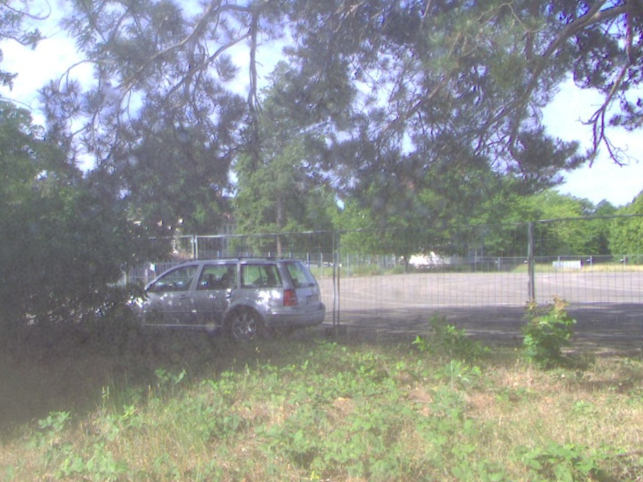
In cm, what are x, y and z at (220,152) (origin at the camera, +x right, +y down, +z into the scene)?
(-139, -116, 920)

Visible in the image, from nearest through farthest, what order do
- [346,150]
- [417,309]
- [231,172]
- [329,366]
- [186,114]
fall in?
[329,366] < [186,114] < [231,172] < [346,150] < [417,309]

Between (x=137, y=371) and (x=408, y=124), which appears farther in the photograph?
(x=408, y=124)

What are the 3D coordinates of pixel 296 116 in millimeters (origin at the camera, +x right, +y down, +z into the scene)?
(-459, -2084, 11956)

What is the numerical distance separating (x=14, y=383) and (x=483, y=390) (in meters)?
4.94

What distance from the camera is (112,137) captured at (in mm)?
7795

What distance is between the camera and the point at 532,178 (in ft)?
41.1

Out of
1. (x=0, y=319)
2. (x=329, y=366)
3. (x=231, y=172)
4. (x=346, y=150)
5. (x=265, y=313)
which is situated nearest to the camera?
(x=329, y=366)

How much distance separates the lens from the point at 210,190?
10.2 meters

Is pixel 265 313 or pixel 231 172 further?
pixel 265 313

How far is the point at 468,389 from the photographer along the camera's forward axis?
654 cm

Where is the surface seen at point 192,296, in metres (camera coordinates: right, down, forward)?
(-2.25, 0.92, 11.56)

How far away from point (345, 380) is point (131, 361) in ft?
10.5

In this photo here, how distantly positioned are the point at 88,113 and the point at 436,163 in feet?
20.7

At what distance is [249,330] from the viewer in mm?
11172

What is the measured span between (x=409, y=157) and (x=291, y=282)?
3.68 meters

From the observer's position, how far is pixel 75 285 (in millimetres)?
9224

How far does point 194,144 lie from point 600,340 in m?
8.13

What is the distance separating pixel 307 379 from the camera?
6496 millimetres

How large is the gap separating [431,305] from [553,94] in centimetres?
1242

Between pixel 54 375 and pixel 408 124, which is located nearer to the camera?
pixel 54 375

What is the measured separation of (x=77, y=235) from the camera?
27.6 ft

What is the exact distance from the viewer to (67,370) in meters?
7.91
